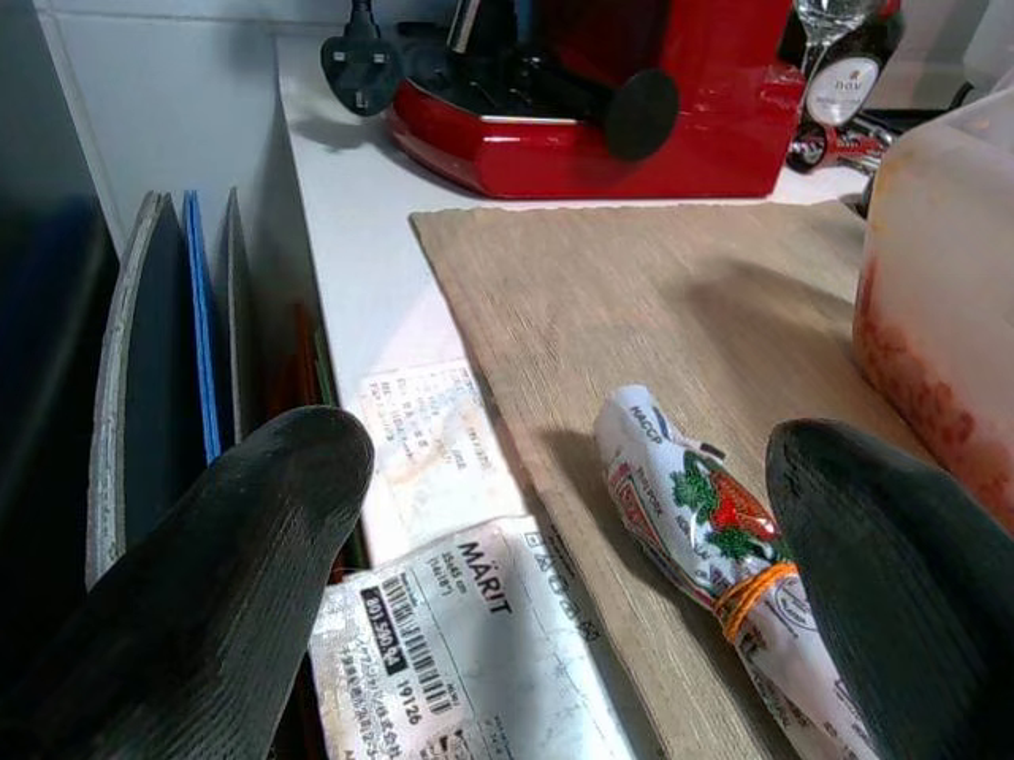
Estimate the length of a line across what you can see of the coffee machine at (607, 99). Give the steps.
Actual span ≈ 29.1 cm
Opposite edges: (339, 99), (800, 99)
Span in pixels = 800 - 339 = 461 px
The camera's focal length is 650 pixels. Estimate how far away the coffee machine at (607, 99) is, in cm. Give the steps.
Distance from the camera = focal length × actual span / span in pixels = 650 × 29.1 / 461 = 41.0 cm
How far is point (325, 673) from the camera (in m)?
0.152
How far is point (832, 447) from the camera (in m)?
0.087
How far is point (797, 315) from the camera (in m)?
0.315
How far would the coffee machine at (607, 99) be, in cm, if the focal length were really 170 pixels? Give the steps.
Distance from the camera = focal length × actual span / span in pixels = 170 × 29.1 / 461 = 10.7 cm
